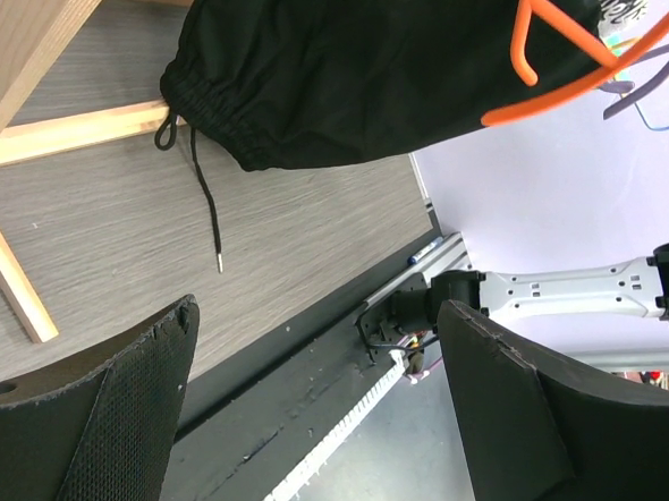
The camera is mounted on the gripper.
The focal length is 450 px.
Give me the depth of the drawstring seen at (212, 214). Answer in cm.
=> 47.4 cm.
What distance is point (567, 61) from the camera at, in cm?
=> 33.0 cm.
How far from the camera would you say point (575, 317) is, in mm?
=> 842 mm.
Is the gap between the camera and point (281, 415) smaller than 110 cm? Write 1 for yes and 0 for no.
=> 1
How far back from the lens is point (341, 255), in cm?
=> 62.9 cm.
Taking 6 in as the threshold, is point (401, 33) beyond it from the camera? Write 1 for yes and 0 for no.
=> 1
